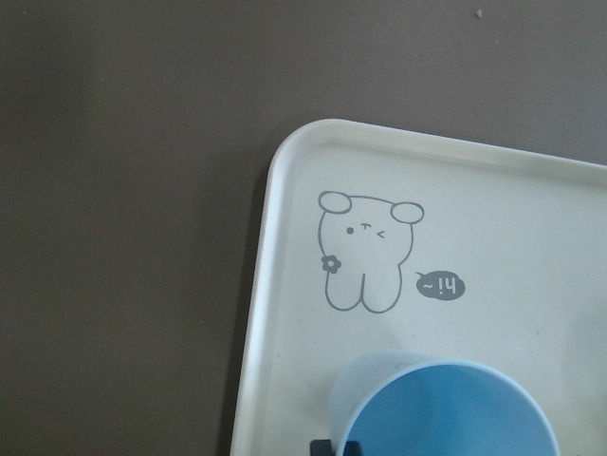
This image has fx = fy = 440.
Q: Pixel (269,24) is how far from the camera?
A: 9.4 in
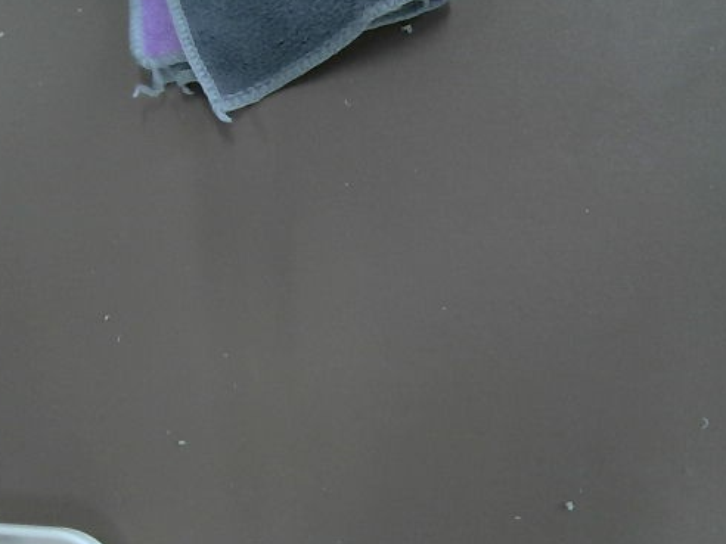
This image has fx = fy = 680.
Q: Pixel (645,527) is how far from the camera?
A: 9.1 in
